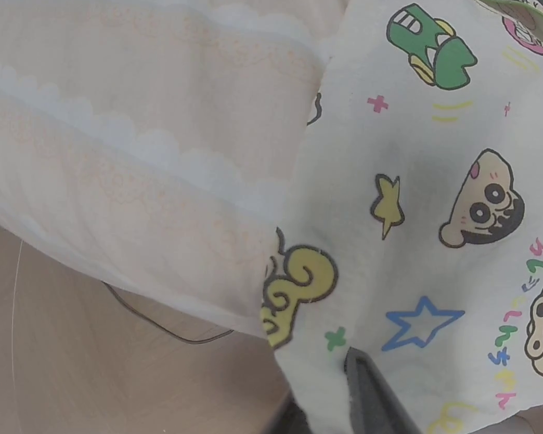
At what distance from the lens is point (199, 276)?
0.391 feet

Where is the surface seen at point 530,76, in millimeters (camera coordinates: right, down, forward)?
(121, -71, 82)

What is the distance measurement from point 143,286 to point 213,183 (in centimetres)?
7.3

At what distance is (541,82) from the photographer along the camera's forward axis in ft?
0.264

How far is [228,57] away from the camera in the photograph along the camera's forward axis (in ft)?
0.377

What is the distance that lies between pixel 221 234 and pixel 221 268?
1.5cm

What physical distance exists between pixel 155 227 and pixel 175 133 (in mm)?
41

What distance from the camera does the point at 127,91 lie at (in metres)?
0.119

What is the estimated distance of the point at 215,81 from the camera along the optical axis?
4.47 inches

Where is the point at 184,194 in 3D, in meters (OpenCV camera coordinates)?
(-0.035, -0.009, 0.111)

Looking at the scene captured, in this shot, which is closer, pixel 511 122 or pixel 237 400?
pixel 511 122

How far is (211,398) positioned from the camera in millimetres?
509

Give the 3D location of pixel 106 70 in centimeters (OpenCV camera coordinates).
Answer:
(-8.8, -7.3, 12.2)

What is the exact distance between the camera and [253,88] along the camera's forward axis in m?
0.111

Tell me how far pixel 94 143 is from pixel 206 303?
0.093 metres

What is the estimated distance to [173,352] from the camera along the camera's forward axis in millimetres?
537

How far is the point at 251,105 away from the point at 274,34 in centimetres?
4.1

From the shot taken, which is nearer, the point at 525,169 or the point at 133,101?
the point at 525,169

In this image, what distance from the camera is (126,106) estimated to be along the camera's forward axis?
118mm

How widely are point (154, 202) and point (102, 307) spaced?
60.0cm

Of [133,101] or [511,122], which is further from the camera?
[133,101]
